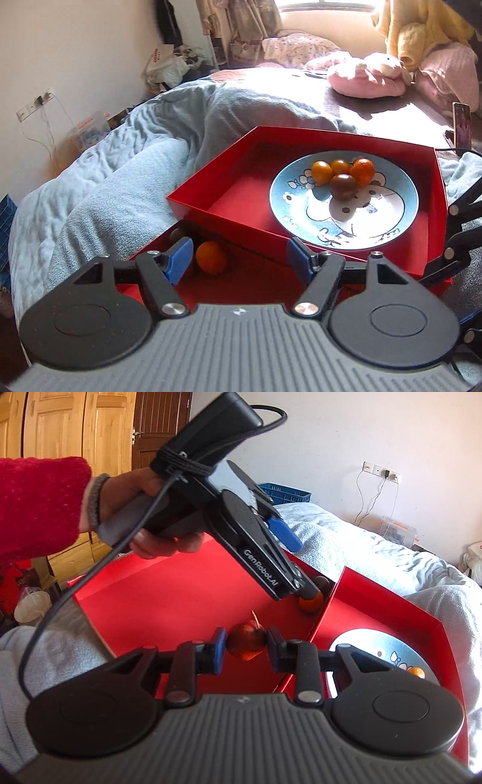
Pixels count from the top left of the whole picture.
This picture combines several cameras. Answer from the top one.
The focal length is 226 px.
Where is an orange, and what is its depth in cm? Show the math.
Pixel: (211, 257)
Opposite edges: (201, 244), (221, 273)
Size in pixels = sqrt((221 - 201)**2 + (273 - 244)**2) = 35 px
Physical size ~ 4.0 cm
Depth = focal length * physical size / size in pixels = 226 * 4.0 / 35 = 25.8 cm
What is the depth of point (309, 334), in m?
0.05
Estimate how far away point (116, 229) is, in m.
0.29
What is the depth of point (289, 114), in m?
0.45
